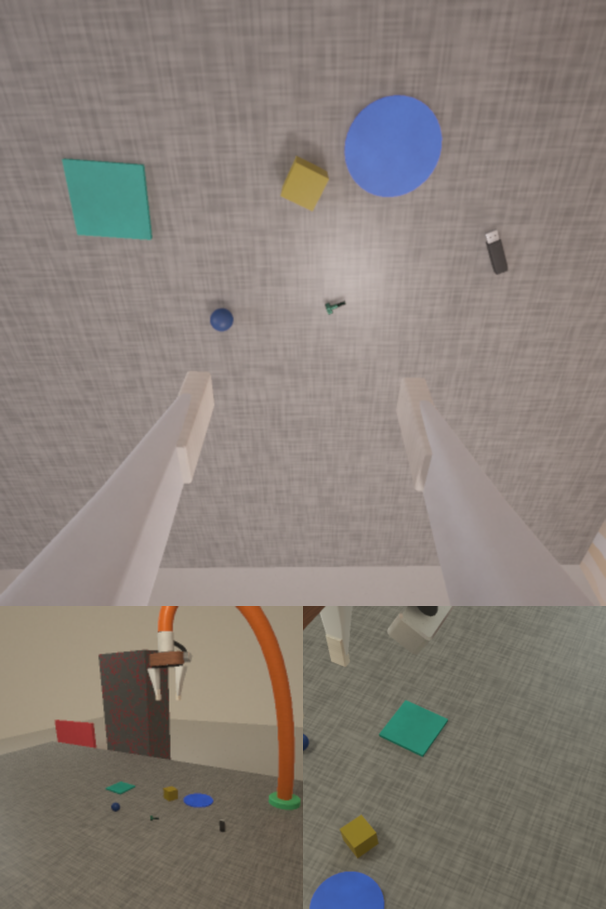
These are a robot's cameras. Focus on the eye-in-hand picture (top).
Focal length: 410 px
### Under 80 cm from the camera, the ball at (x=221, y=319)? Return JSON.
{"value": true}

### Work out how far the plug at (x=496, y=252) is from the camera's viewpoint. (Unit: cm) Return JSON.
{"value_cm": 46.1}

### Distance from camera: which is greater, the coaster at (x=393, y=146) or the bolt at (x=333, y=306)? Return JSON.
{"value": "bolt"}

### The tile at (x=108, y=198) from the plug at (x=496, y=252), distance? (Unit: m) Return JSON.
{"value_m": 0.423}

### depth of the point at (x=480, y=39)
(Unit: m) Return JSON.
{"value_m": 0.371}

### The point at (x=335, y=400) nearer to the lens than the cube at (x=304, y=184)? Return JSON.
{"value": false}

